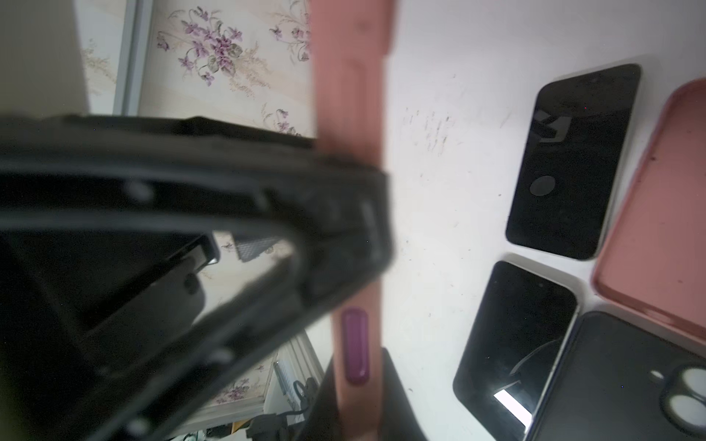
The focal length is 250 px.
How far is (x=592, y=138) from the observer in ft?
0.663

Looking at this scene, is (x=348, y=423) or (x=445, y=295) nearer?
(x=348, y=423)

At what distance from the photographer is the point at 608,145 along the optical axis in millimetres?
194

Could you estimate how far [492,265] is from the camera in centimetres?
25.9

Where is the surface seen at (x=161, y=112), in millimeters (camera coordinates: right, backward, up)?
(-365, -466, 188)

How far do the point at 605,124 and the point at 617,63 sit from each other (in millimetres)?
52

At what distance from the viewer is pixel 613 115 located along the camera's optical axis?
19.4cm

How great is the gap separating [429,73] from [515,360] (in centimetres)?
36.3

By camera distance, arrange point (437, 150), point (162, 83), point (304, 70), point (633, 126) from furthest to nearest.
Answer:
point (304, 70), point (162, 83), point (437, 150), point (633, 126)

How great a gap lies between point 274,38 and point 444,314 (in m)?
0.586

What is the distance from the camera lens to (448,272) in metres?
0.300

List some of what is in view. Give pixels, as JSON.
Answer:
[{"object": "phone case", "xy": [351, 76]}]

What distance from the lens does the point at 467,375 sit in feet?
0.842

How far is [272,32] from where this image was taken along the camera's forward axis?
51.8cm

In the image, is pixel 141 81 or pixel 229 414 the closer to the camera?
pixel 141 81

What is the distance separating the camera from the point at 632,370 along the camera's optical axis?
0.168 meters

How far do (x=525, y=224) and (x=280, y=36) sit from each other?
22.42 inches

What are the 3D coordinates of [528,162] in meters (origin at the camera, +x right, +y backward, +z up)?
(0.168, -0.240, 0.051)
